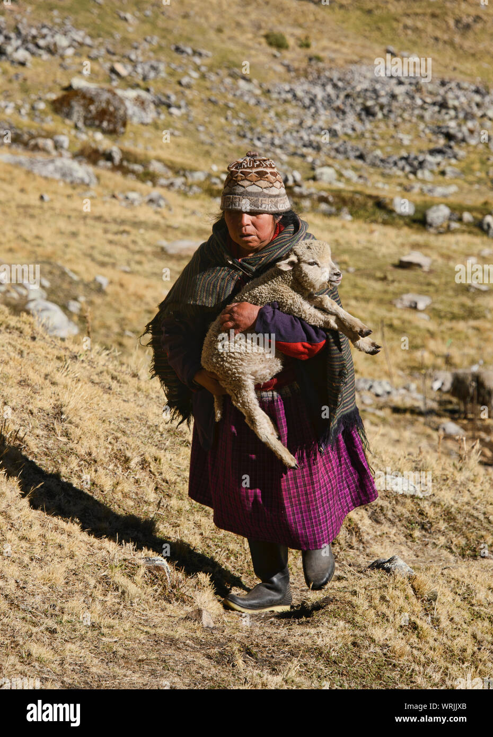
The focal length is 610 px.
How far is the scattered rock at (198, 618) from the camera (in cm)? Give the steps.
Edges: (188, 612), (214, 626)
Physical size ≈ 18.3 cm
Size in the image = √((214 - 188)² + (626 - 612)²) = 30 px
Distance = focal length × physical size / size in the image = 610 × 18.3 / 30 = 372.1 cm
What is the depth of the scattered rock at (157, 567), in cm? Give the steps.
Edges: (142, 559), (170, 579)
Physical size ≈ 23.5 cm
Size in the image = √((170 - 142)² + (579 - 559)²) = 34 px
Distance = focal length × physical size / size in the image = 610 × 23.5 / 34 = 421.6 cm
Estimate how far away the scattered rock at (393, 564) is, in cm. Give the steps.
Edges: (370, 564), (414, 574)
Physical size ≈ 34.9 cm
Size in the image = √((414 - 370)² + (574 - 564)²) = 45 px
Distance = focal length × physical size / size in the image = 610 × 34.9 / 45 = 473.1 cm
